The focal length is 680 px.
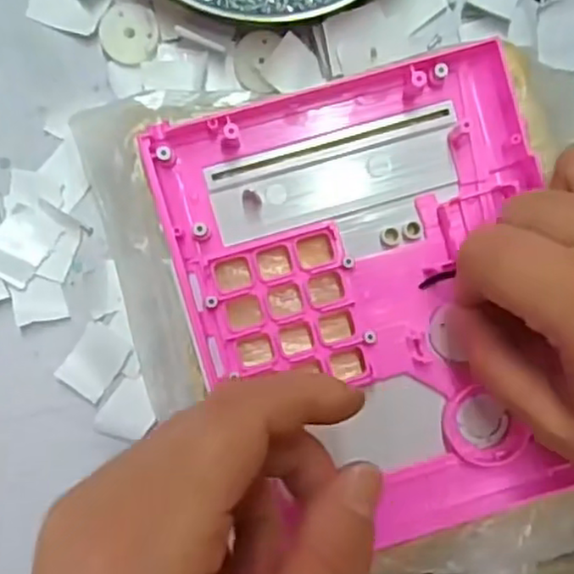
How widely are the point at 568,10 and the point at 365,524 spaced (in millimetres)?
230

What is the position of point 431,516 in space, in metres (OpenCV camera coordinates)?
(0.054, 0.085, 0.247)

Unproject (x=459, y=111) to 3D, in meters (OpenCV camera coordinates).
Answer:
(0.063, -0.064, 0.248)

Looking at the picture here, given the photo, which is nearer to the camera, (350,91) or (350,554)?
(350,554)

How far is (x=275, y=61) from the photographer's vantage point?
272 mm

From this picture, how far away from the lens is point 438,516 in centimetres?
24.7

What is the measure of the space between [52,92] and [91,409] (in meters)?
0.127

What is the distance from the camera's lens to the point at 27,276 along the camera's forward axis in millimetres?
275

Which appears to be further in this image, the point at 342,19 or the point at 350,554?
the point at 342,19

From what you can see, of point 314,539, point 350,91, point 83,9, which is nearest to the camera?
point 314,539

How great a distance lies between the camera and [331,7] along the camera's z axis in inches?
10.27

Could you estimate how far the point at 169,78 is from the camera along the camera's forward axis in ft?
0.885

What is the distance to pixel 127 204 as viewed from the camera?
24.3 centimetres

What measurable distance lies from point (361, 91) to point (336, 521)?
15.3cm

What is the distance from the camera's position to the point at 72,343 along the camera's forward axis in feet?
0.911

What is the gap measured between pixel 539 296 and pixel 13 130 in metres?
0.212

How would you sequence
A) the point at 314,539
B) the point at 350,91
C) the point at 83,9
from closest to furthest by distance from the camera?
the point at 314,539 → the point at 350,91 → the point at 83,9

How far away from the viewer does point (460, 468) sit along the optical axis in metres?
0.249

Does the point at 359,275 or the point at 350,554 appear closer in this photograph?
the point at 350,554

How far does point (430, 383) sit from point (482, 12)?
154 mm

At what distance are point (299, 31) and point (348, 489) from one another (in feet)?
0.596

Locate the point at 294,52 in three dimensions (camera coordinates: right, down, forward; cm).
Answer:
(0.3, -9.3, 27.2)

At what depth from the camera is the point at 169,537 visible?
149 mm
